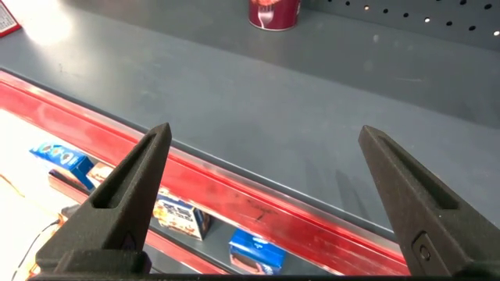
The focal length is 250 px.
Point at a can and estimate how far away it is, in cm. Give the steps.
Pixel: (273, 14)
Opposite edges: (248, 15), (297, 15)
Apparent size = 297 - 248 = 49 px
Real size ≈ 6.2 cm
Depth = focal length × real size / apparent size = 250 × 6.2 / 49 = 31.6 cm
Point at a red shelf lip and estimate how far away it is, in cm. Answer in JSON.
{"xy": [333, 244], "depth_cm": 18.2}
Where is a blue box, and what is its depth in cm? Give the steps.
Pixel: (255, 256)
Opposite edges: (230, 243), (280, 267)
Apparent size = √((280 - 230)² + (267 - 243)²) = 55 px
Real size ≈ 9.2 cm
Depth = focal length × real size / apparent size = 250 × 9.2 / 55 = 41.8 cm
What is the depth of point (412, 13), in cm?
33.1
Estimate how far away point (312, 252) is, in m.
0.193
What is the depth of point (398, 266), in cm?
16.9
